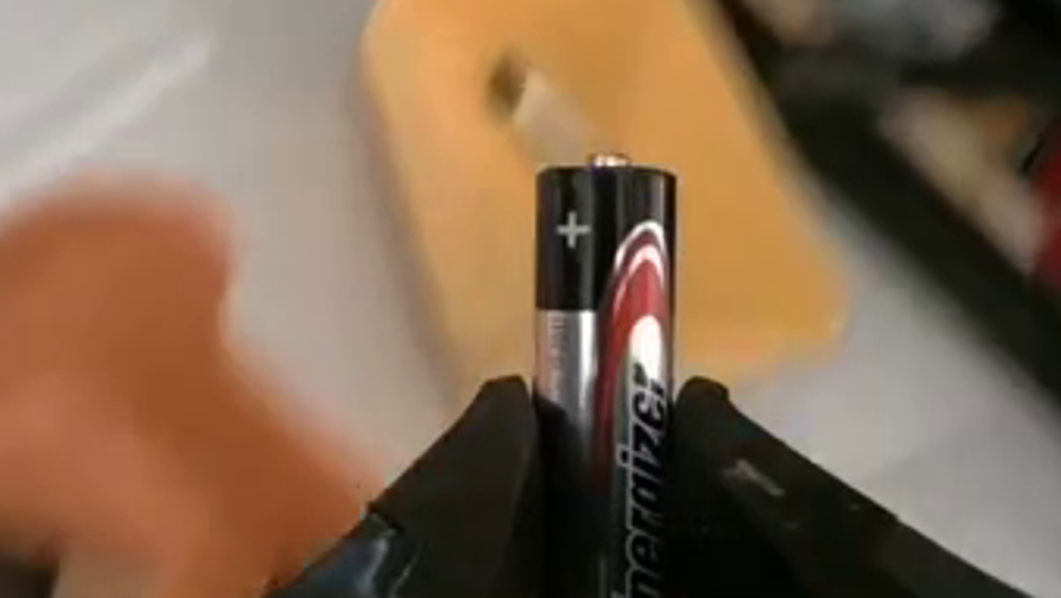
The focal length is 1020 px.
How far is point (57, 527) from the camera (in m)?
0.189
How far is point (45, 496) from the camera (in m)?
0.191
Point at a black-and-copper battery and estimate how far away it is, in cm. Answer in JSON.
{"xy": [602, 380], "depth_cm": 9.4}
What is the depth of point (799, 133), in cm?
42.8
